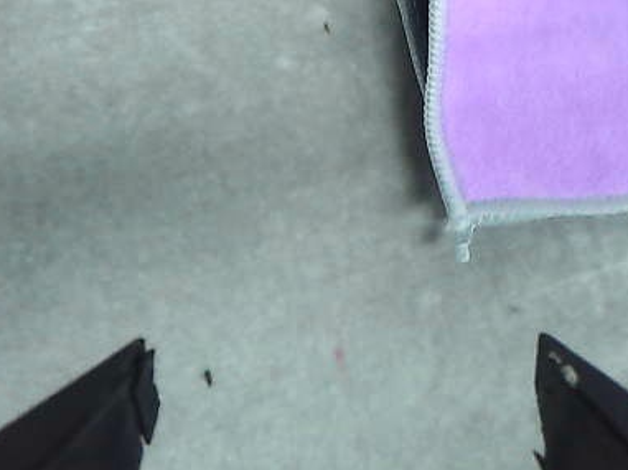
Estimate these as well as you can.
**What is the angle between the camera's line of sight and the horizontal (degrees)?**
73 degrees

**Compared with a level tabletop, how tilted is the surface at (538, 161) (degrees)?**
12 degrees

